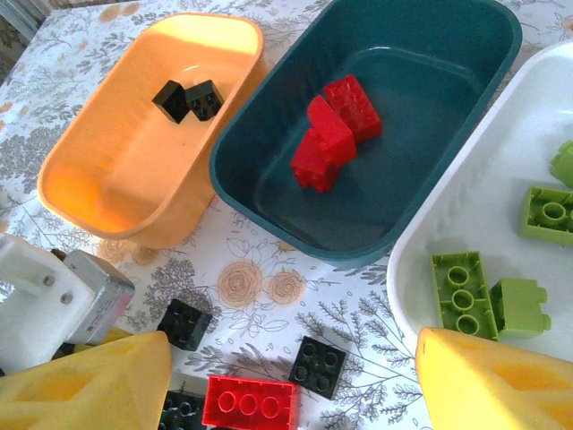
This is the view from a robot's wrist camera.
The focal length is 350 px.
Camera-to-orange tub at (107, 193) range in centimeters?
37.9 centimetres

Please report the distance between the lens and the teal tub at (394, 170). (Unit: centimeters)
30.0 centimetres

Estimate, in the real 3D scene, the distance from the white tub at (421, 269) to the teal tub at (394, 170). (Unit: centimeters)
9.0 centimetres

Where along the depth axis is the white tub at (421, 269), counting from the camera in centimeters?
25.5 centimetres

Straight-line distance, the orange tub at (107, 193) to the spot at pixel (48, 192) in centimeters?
6.3 centimetres

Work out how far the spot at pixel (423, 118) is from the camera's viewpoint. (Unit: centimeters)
31.3 centimetres

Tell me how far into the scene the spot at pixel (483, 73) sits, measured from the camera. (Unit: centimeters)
29.7 centimetres

